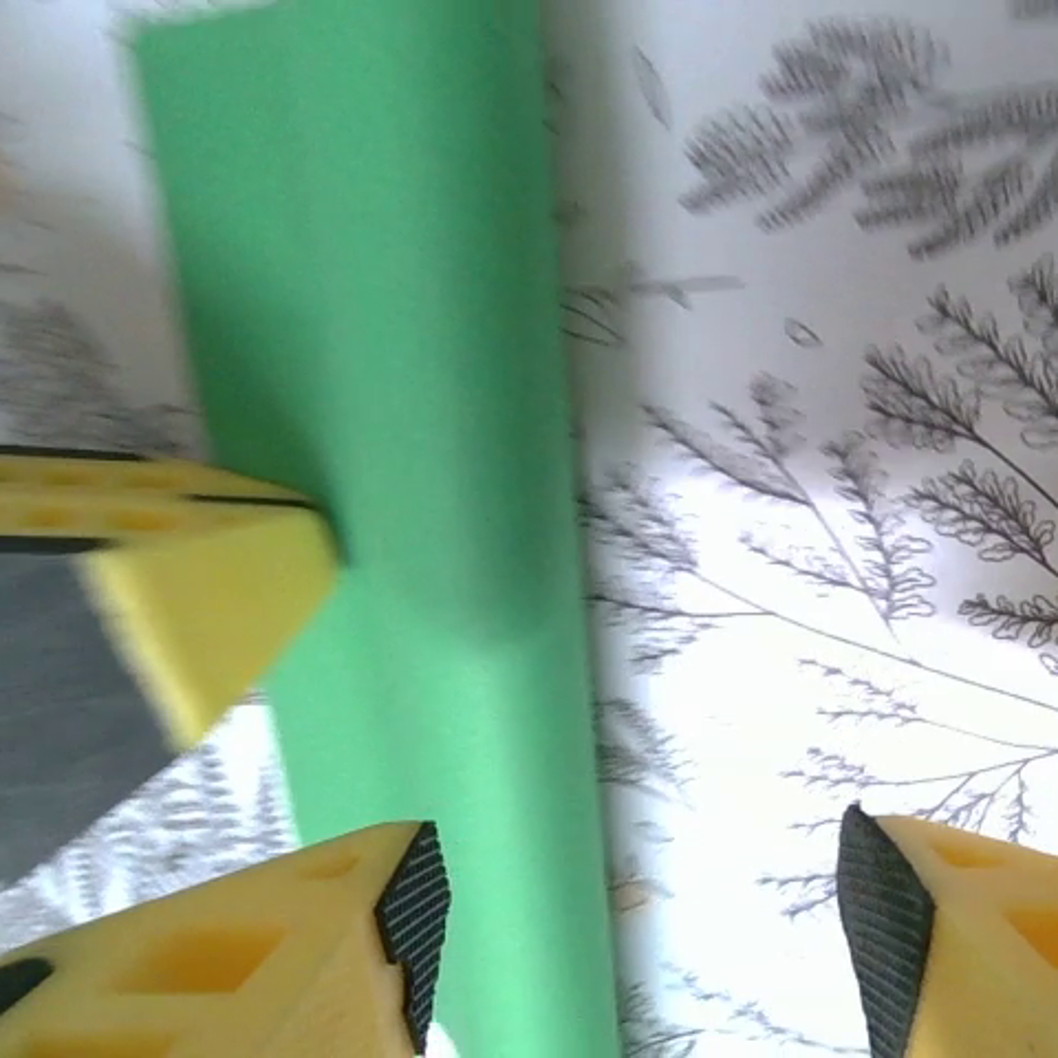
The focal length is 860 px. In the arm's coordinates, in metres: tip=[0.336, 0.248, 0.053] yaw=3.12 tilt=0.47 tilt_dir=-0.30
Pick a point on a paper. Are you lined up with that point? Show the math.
Paper: pixel (413, 419)
Where the gripper would land: (764, 687)
Offset right in the picture ≈ -0.046 m
Offset up in the picture ≈ 0.041 m
Picture right, in the arm's axes = (cos(yaw), sin(yaw)) = (cos(3.12), sin(3.12)) = (-1.000, 0.022)
Picture up, in the arm's axes = (-sin(yaw), cos(yaw)) = (-0.022, -1.000)
Move = offset right * picture right + offset up * picture up = -0.046 * (-1.000, 0.022) + 0.041 * (-0.022, -1.000) = (0.045, -0.042) m
Goal = tip + move = (0.336, 0.248) + (0.045, -0.042) = (0.381, 0.206) m
Distance to move = sqrt(0.045^2 + (-0.042)^2) = 0.062 m
Lined up (within 0.02 m)? 0.062 >= 0.02, so no
